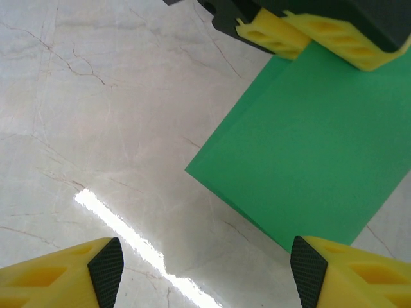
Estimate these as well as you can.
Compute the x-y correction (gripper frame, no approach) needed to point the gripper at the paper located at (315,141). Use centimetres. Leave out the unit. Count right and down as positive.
[5, -3]
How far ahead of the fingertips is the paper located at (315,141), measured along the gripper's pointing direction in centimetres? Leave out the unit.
3
